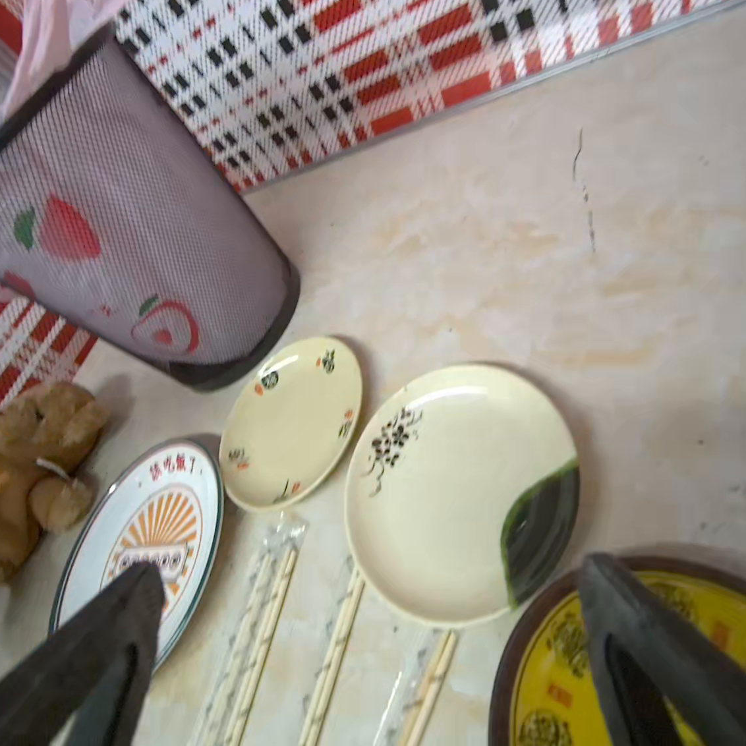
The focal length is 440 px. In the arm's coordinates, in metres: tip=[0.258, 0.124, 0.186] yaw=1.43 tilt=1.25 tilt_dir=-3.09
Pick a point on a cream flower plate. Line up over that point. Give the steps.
Cream flower plate: at (292, 418)
Going straight down, the gripper lands at: (557, 697)
Offset right in the image ~ -0.179 m
Offset up in the image ~ 0.201 m
Image right, in the arm's axes = (cos(yaw), sin(yaw)) = (cos(1.43), sin(1.43)) = (0.140, 0.990)
Image up, in the arm's axes = (-sin(yaw), cos(yaw)) = (-0.990, 0.140)
Move = offset right * image right + offset up * image up = -0.179 * (0.140, 0.990) + 0.201 * (-0.990, 0.140) = (-0.224, -0.149) m
Target = tip + move = (0.258, 0.124) + (-0.224, -0.149) = (0.034, -0.025) m
Length of the move = sqrt((-0.224)**2 + (-0.149)**2) = 0.269 m
Lined up before the move (within 0.02 m)? 0.269 >= 0.02, so no
